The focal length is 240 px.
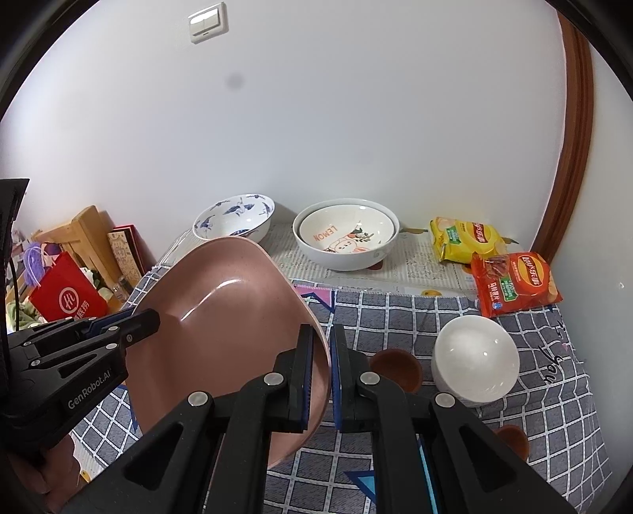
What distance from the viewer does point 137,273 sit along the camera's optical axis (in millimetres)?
722

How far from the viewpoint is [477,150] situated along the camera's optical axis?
1.281ft

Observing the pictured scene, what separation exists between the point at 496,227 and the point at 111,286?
1336mm

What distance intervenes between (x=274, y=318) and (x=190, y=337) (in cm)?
6.9

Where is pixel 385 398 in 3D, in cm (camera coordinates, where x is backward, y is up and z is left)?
(-6.6, -4.0, -2.0)

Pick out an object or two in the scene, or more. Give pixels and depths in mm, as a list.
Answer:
- white bowl (475, 360): 263 mm

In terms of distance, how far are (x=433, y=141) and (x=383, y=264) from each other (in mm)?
275

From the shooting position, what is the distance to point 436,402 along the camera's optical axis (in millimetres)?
61

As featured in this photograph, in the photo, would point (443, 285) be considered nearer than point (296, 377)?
No

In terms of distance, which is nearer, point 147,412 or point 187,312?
point 147,412

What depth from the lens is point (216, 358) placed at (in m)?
0.141

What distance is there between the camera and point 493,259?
33.7 centimetres

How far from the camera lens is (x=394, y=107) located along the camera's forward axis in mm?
375

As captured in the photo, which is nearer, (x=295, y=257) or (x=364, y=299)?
(x=364, y=299)

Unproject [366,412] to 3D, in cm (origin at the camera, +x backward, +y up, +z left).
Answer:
(-6.6, -4.4, -1.4)

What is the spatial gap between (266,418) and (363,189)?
0.506 m

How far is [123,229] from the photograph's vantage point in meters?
0.645

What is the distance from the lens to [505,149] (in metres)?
0.367
